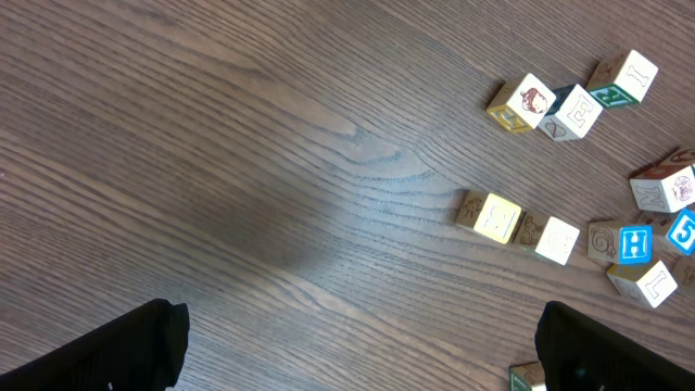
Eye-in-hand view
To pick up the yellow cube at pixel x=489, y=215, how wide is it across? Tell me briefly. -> The width across the yellow cube at pixel x=489, y=215 works out to 1.6 in.
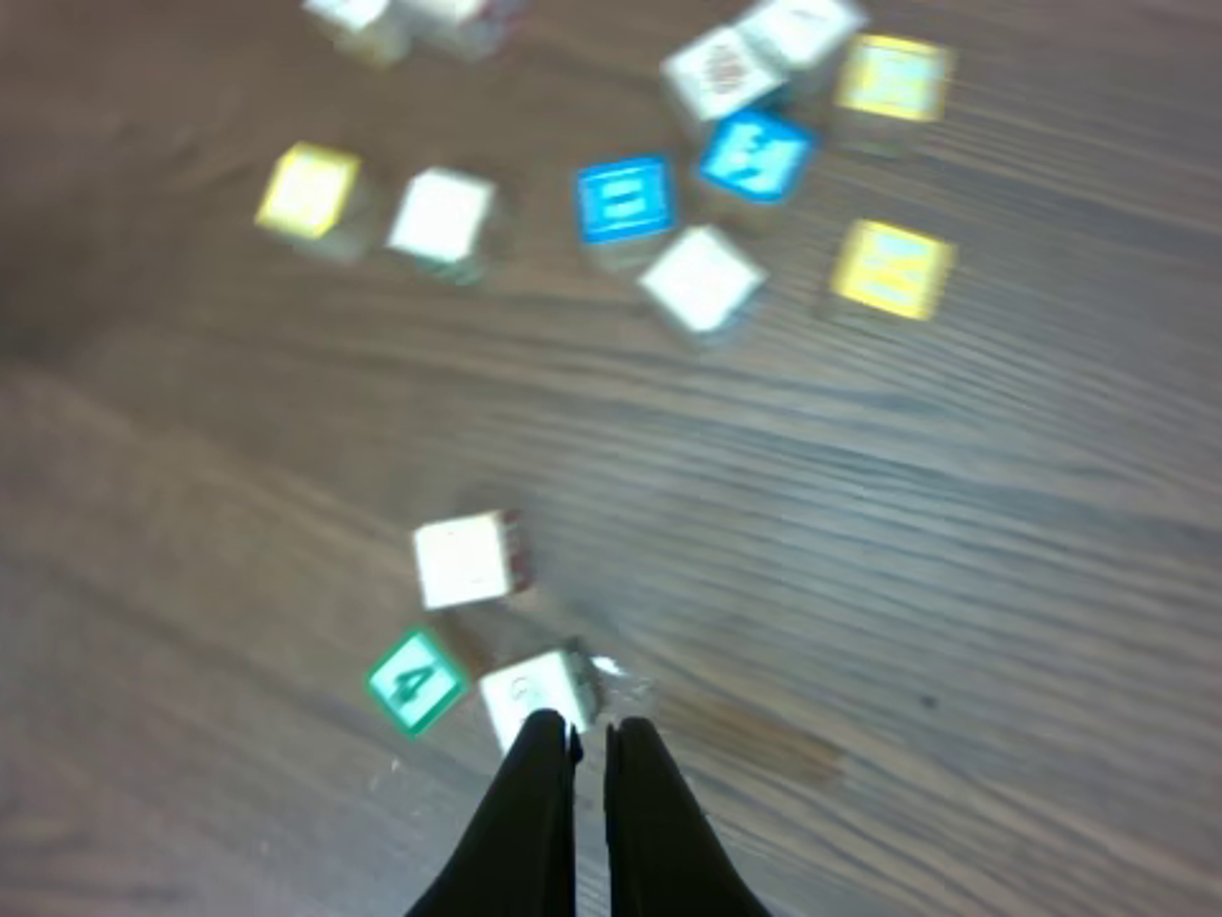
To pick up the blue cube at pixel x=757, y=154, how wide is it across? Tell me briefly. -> The width across the blue cube at pixel x=757, y=154 works out to 1.3 in.
